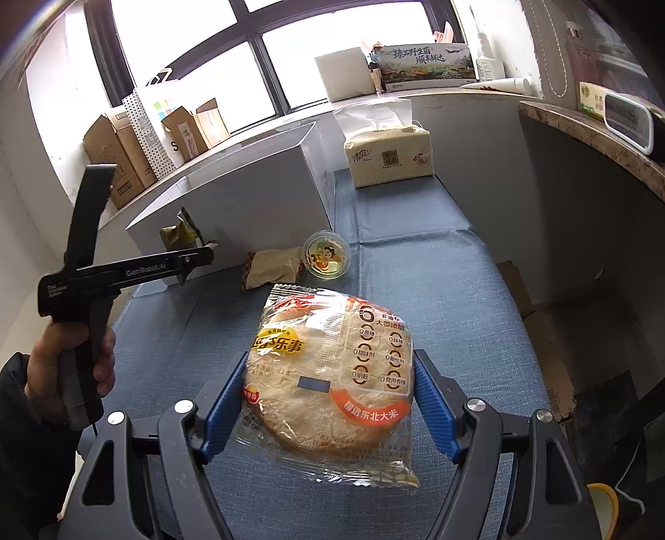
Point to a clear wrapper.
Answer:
(328,378)

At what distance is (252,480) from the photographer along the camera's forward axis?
13.1 centimetres

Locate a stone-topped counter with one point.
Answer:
[590, 137]

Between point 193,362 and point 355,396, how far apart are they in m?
0.20

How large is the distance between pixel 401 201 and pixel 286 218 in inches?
6.17

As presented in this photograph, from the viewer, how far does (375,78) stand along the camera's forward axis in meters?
0.54

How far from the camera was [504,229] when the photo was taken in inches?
20.96

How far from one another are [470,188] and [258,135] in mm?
475

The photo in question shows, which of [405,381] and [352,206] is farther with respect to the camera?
[352,206]

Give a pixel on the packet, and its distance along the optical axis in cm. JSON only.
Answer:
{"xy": [272, 268], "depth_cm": 26.5}

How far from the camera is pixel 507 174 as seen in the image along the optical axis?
0.43 metres

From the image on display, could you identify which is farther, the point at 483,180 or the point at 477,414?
the point at 483,180

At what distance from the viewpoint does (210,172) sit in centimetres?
42.6

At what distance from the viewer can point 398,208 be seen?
1.018 feet

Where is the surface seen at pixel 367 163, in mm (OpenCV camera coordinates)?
(61, -190, 358)

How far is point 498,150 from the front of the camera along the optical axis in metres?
0.40

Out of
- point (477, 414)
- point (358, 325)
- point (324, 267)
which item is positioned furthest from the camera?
point (324, 267)

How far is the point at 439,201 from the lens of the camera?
299mm

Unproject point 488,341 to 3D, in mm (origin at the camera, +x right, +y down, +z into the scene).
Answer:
(115, 39, 155)

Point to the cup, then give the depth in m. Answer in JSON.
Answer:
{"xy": [326, 253], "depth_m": 0.246}

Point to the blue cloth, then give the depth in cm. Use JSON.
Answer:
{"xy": [415, 266], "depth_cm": 22.9}

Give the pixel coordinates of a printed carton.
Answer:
[428, 62]

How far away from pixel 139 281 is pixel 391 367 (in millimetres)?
178
